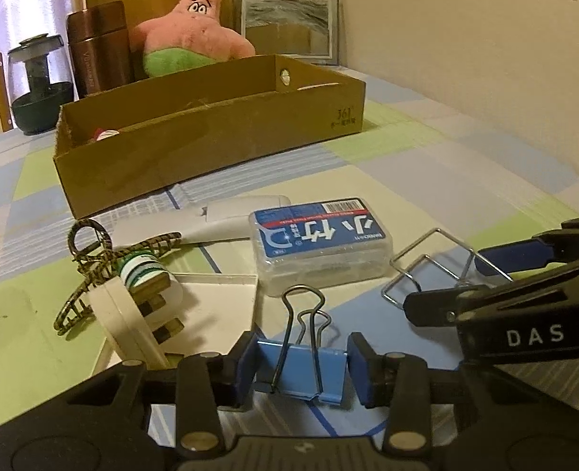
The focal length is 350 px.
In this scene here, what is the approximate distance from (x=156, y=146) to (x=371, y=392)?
0.889 feet

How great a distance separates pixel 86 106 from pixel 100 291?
1.218 ft

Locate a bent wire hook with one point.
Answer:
[433,260]

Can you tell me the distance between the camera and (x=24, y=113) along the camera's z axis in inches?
17.47

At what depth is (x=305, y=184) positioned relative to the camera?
320 mm

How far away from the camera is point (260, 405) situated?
16.0cm

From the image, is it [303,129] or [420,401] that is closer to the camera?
[420,401]

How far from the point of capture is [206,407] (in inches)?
2.85

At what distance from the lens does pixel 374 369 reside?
101mm

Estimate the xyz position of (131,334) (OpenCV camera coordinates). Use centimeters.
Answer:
(-7.4, 4.5, 14.9)

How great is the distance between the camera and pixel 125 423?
0.198 ft

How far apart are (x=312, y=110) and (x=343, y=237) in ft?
0.659

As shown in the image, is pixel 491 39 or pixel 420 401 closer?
pixel 420 401

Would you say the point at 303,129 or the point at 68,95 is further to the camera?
the point at 68,95

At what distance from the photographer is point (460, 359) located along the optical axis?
0.174 meters

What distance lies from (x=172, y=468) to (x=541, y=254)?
0.213 meters

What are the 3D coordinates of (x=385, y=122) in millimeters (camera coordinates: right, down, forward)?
(127, -152, 449)

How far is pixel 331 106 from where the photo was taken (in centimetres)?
37.1
